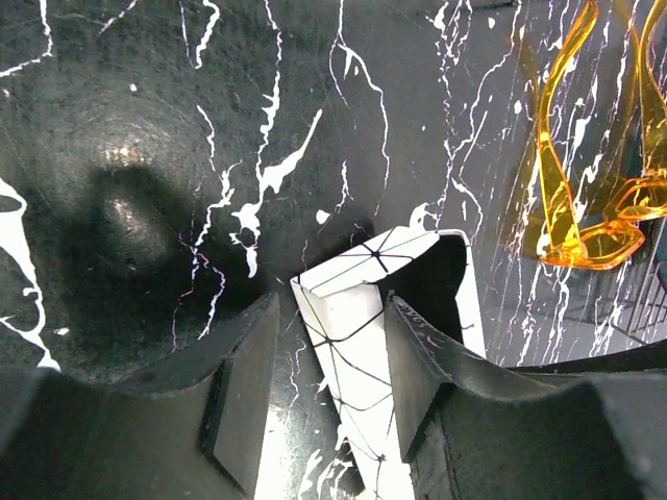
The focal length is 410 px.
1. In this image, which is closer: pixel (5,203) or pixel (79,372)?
pixel (5,203)
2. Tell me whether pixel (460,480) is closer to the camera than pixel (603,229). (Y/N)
Y
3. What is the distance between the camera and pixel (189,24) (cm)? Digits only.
11.3
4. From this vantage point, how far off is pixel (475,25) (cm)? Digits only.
18.3
